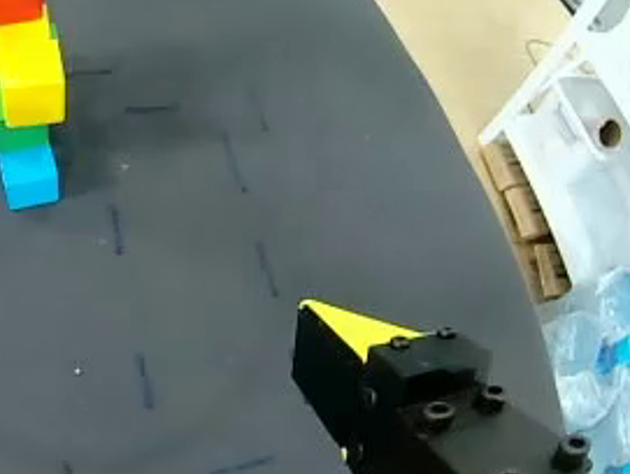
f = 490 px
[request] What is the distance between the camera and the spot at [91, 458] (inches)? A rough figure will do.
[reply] about 8 inches
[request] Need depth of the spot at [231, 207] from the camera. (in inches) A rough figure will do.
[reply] about 12 inches
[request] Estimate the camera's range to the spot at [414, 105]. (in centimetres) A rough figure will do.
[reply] about 42 centimetres
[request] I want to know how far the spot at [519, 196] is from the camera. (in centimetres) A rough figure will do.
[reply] about 152 centimetres
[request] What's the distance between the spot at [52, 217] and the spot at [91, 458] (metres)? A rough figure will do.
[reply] about 0.14 metres
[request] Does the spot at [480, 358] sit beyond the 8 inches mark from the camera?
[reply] no
